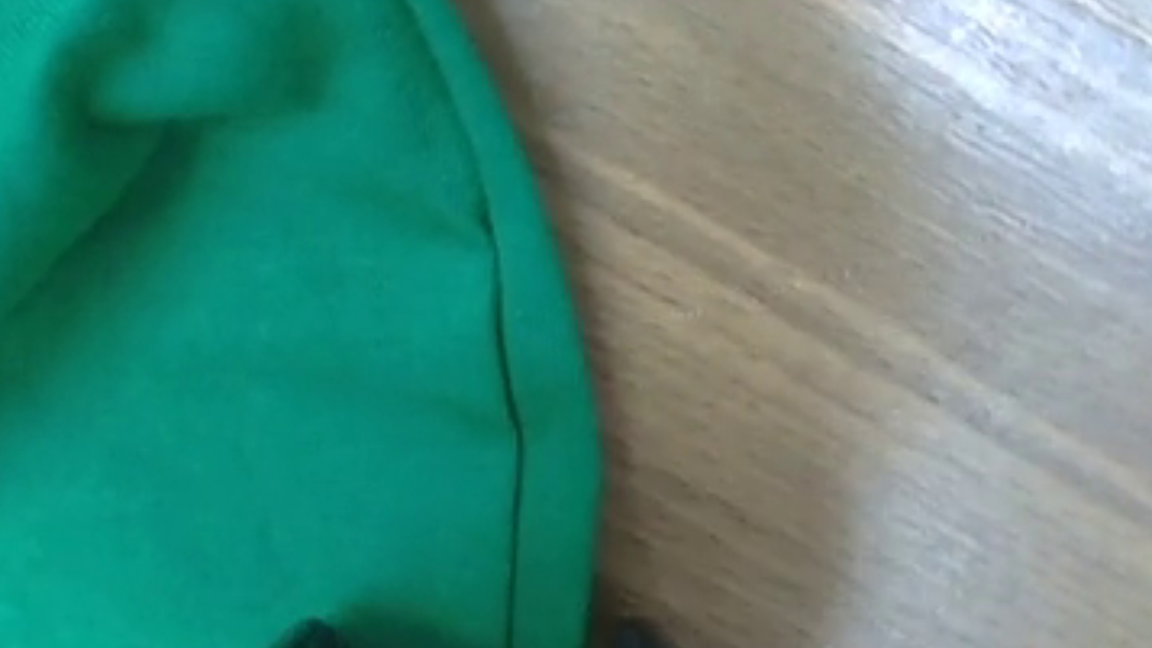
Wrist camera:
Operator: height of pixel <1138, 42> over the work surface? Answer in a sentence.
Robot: Its height is 0.0 centimeters.
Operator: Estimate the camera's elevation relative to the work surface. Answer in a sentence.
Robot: The camera is at 13.2 centimeters.
